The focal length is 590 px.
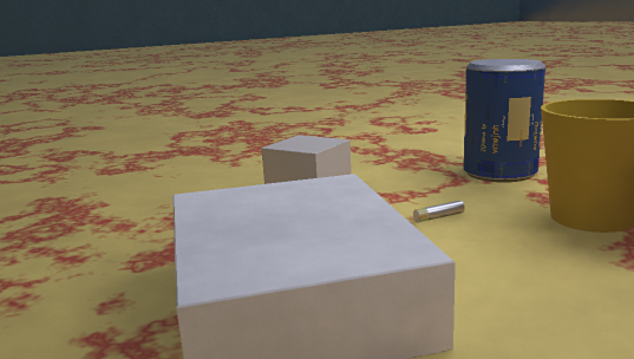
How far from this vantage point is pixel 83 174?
0.672 metres

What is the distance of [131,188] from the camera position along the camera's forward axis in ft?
1.996

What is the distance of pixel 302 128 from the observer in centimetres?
86.2

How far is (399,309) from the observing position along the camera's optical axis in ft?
0.915

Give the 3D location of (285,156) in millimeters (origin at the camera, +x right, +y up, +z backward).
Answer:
(-26, 19, -496)

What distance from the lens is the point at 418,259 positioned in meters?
0.283

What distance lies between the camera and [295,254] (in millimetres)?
298

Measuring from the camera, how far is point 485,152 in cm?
55.7

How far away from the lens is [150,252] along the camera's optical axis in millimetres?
444

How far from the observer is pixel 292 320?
267 mm
